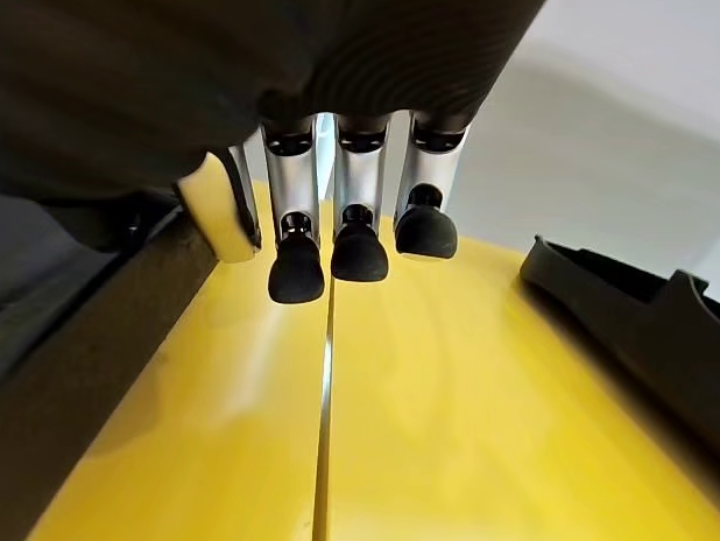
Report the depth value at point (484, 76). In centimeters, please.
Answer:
I'd estimate 7.8 centimeters.
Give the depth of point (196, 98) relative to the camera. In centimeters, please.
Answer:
Looks like 6.2 centimeters.
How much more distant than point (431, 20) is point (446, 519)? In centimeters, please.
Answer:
Point (446, 519) is 7.3 centimeters farther back.
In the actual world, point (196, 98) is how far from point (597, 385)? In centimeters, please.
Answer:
Approximately 27.3 centimeters.
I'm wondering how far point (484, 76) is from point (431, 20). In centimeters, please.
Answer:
Estimated: 1.8 centimeters.
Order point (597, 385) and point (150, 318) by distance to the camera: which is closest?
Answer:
Point (150, 318), by the look of it.
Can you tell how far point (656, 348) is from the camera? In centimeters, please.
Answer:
The camera is 23.5 centimeters from point (656, 348).
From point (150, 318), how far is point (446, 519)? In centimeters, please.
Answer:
Approximately 13.4 centimeters.
